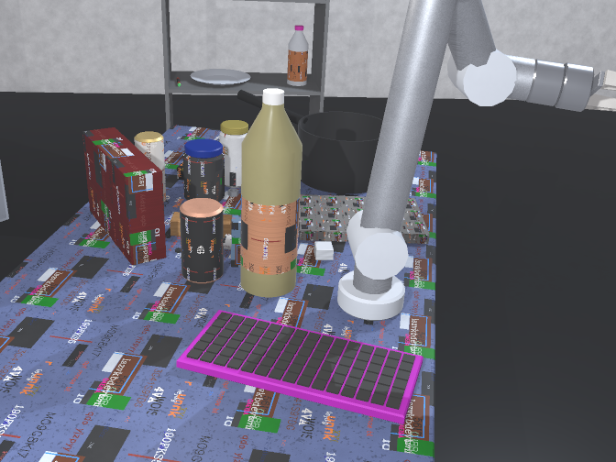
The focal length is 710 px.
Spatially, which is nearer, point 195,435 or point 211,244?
point 195,435

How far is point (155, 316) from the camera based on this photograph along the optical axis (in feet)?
3.391

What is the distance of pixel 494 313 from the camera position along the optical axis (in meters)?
2.330

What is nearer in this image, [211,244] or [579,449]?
[211,244]

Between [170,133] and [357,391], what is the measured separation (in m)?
1.049

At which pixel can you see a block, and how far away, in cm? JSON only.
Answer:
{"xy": [324, 250], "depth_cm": 120.0}

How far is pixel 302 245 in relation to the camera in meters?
1.255

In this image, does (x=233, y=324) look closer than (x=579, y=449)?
Yes

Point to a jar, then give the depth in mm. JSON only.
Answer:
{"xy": [233, 149], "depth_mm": 1422}

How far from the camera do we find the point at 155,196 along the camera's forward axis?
113.2 centimetres

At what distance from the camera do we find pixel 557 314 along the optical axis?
234.4 centimetres

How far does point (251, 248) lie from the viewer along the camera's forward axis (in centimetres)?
106.6

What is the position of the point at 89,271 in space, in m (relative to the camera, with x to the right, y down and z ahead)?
(-0.348, 0.065, 1.138)

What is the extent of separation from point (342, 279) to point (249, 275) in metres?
0.142

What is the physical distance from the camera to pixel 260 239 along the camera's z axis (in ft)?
3.451

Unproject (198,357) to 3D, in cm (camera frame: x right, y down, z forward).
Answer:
(-14.2, 16.5, 92.6)

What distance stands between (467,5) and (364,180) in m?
0.598

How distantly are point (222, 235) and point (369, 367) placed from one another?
0.330 meters

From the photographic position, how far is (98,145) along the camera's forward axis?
1205mm

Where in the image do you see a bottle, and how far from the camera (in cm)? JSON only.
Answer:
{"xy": [270, 200], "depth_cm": 102.2}

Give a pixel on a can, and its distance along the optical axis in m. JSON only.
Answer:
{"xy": [202, 240], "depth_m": 1.083}
